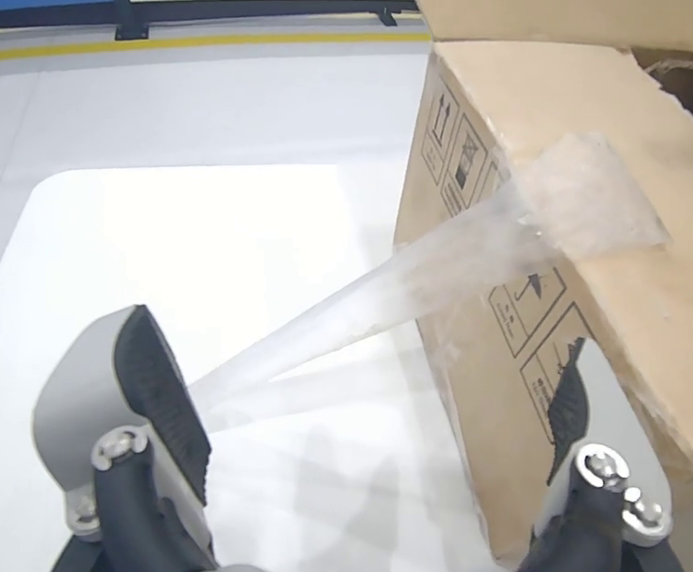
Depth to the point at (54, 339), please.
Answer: roughly 0.291 m
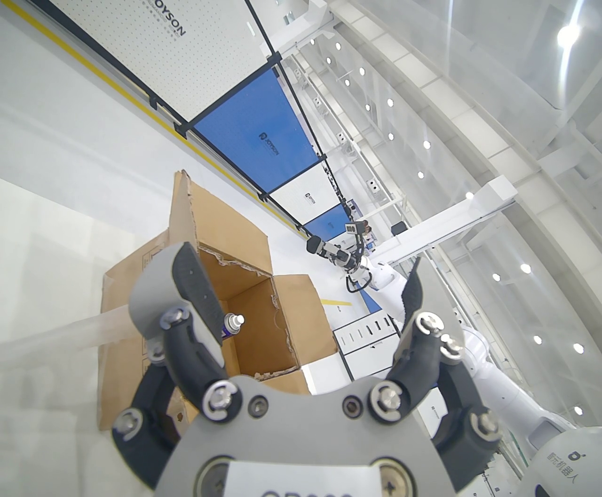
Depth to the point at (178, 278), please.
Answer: roughly 0.089 m
